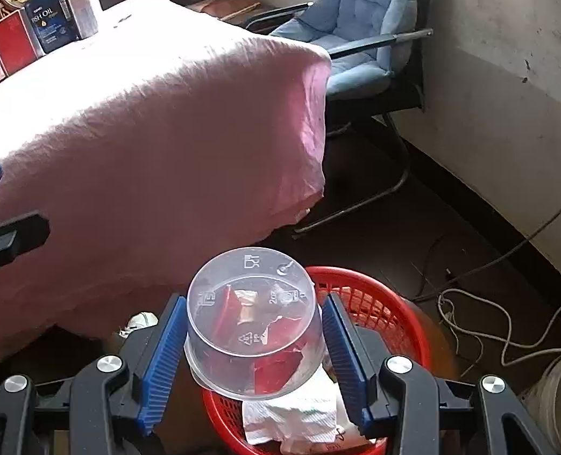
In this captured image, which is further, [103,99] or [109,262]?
[109,262]

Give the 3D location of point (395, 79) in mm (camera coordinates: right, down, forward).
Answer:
(311, -388, 781)

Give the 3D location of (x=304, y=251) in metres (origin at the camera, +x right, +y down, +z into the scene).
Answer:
(0.076, 0.076, 1.058)

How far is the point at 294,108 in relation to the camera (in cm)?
32.3

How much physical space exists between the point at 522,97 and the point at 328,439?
0.877m

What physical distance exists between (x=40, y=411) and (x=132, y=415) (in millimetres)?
25

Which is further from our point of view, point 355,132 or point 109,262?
point 355,132

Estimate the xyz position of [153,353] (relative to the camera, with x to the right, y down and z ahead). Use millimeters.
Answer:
(-34, 34, 80)

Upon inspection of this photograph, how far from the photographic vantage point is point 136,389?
68mm

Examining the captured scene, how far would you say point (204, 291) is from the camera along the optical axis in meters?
0.109

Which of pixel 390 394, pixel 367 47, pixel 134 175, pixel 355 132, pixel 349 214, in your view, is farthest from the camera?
pixel 355 132

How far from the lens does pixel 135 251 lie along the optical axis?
30.9cm

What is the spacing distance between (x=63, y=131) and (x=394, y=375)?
0.277 metres

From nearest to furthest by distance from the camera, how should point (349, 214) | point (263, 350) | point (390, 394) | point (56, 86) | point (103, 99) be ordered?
1. point (390, 394)
2. point (263, 350)
3. point (103, 99)
4. point (56, 86)
5. point (349, 214)

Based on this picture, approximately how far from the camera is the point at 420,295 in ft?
2.964

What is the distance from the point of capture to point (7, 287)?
0.250 m

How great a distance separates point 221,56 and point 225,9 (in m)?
1.440

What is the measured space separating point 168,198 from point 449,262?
0.930 metres

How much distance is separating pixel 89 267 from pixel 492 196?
3.471ft

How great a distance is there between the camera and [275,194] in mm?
372

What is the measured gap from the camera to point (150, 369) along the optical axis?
7.4 centimetres

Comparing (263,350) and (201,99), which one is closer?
(263,350)

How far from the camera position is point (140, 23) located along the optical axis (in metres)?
0.421
